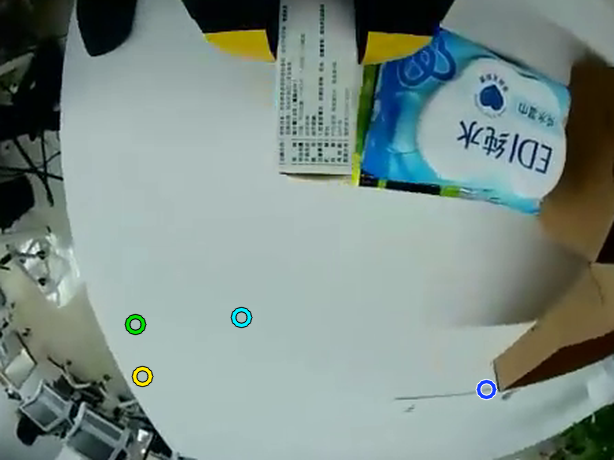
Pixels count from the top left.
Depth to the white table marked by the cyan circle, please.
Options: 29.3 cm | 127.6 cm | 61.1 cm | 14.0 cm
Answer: 29.3 cm
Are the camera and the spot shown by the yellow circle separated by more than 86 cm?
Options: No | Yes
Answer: No
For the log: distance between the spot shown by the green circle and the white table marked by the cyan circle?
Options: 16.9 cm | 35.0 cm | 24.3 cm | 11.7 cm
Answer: 16.9 cm
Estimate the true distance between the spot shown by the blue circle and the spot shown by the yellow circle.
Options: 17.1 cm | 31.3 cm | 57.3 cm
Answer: 57.3 cm
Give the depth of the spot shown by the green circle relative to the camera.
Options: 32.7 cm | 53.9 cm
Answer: 32.7 cm
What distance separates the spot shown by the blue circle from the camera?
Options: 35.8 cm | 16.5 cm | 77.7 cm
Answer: 35.8 cm
